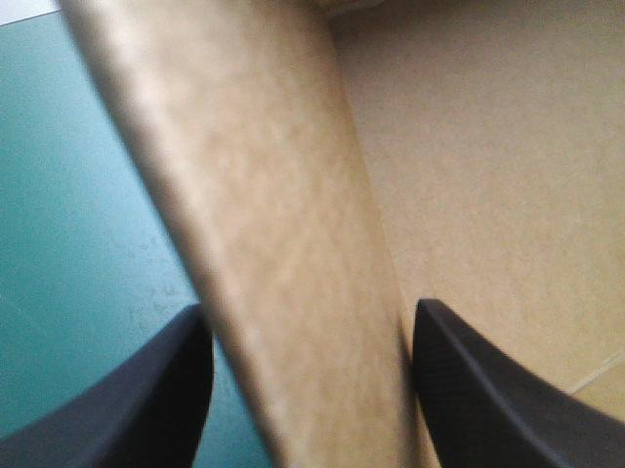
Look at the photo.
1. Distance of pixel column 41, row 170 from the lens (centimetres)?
41.4 centimetres.
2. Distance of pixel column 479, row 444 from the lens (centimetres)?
7.9 centimetres.
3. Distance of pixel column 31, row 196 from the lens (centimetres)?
40.3 centimetres.
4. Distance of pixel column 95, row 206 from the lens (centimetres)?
40.5 centimetres.
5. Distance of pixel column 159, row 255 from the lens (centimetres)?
39.3 centimetres.
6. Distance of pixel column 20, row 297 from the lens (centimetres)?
37.0 centimetres.
